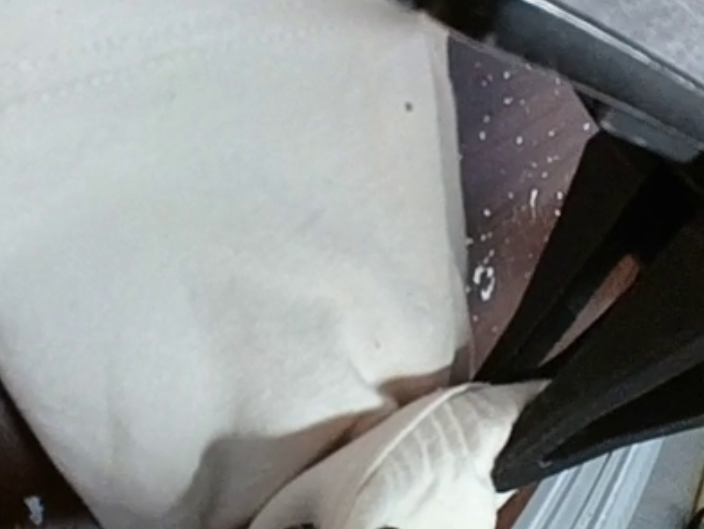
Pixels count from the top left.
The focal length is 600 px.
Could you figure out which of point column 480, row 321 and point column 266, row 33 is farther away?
point column 480, row 321

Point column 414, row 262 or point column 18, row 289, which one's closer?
point column 18, row 289

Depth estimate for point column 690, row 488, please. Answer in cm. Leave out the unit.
58.0

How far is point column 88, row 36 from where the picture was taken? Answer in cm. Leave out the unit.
7.4

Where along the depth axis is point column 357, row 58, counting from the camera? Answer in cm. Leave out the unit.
11.3

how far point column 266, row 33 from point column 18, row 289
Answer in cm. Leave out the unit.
5.8

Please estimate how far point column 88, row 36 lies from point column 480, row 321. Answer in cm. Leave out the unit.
13.4

